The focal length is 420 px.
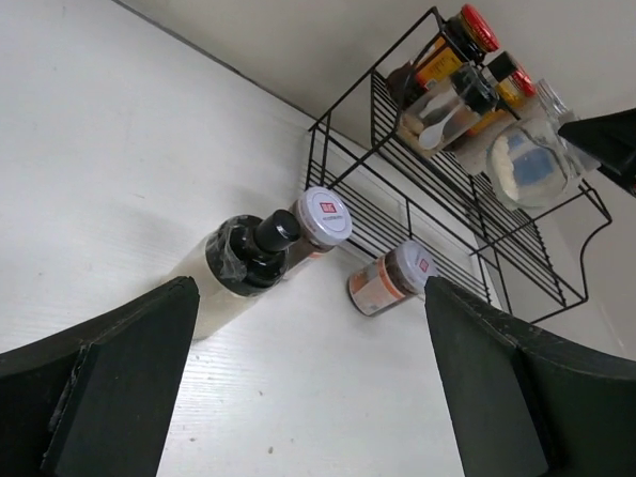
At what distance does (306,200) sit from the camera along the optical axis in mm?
392

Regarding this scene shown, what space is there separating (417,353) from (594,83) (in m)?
0.596

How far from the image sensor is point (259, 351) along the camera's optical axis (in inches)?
15.22

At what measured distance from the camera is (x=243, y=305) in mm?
308

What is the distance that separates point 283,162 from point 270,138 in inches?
1.56

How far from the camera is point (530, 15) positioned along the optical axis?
614mm

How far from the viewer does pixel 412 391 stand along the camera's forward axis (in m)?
0.501

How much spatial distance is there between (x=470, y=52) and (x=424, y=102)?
88mm

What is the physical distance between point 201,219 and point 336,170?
0.920 feet

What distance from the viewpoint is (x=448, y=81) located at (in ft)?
1.489

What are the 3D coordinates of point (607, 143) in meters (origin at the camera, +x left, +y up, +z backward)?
(-0.273, 0.089, -0.385)

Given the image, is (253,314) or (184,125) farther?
(184,125)

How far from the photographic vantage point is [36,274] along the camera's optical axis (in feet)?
0.971

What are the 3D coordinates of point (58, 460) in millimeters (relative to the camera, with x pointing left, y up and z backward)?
(46, -39, -74)

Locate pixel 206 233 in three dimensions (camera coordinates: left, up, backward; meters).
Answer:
(0.110, 0.005, -0.415)

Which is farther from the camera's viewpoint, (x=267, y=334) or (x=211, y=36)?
(x=211, y=36)

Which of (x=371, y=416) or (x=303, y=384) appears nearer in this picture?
(x=303, y=384)

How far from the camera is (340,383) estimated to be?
1.419ft

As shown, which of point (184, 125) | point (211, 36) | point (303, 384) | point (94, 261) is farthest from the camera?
point (211, 36)

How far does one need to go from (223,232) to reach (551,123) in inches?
15.04

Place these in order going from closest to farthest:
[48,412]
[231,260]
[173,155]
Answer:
[48,412] < [231,260] < [173,155]

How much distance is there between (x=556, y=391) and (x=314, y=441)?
35.2 centimetres

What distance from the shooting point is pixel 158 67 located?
49.2 centimetres
